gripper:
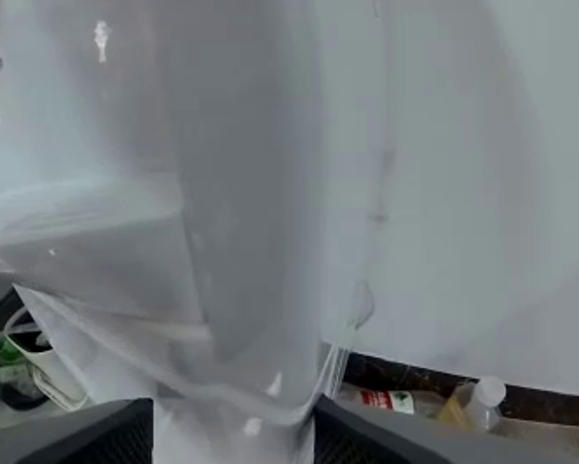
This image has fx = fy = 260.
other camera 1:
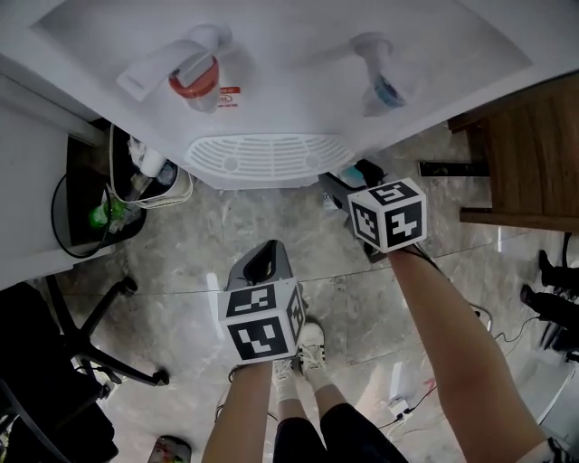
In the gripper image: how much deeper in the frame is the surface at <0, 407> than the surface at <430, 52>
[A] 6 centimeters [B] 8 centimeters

[A]

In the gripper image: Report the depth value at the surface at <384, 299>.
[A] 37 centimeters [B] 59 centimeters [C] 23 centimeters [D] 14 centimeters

[A]

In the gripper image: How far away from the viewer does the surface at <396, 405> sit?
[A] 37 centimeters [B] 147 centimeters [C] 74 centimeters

[A]

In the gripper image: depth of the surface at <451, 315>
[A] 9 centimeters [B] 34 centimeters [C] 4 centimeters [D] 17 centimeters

[B]

